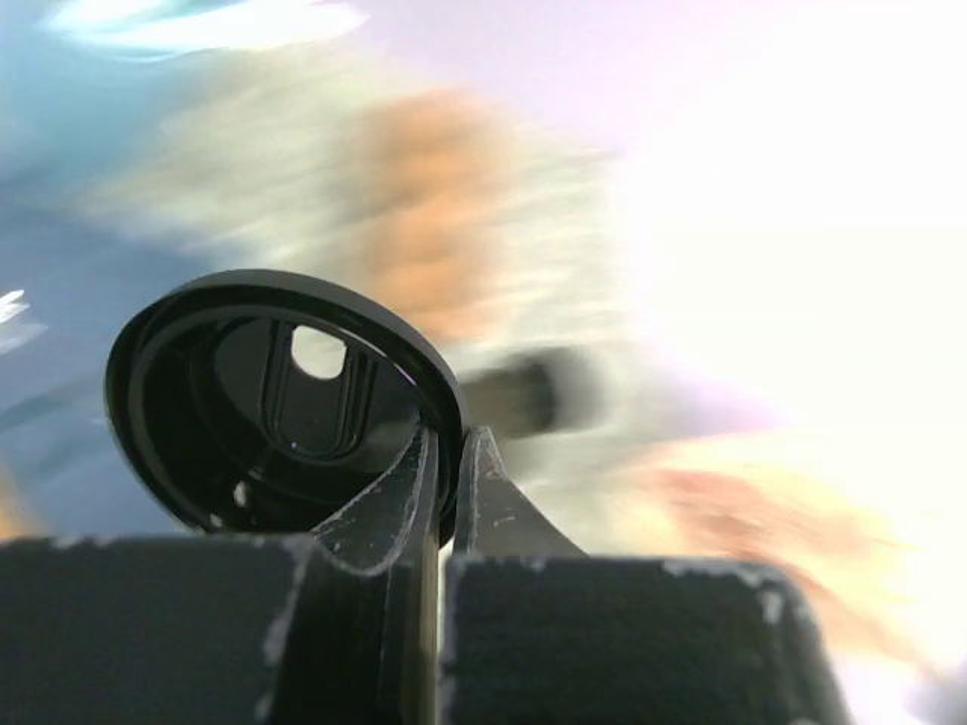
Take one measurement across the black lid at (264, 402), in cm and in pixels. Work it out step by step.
True size ≈ 8.6 cm
Opposite edges: (107, 395), (463, 411)
Size in the image = √((463 − 107)² + (411 − 395)²) = 356 px
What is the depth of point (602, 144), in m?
0.849
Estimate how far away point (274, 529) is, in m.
0.169
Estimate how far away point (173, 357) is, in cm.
14.6
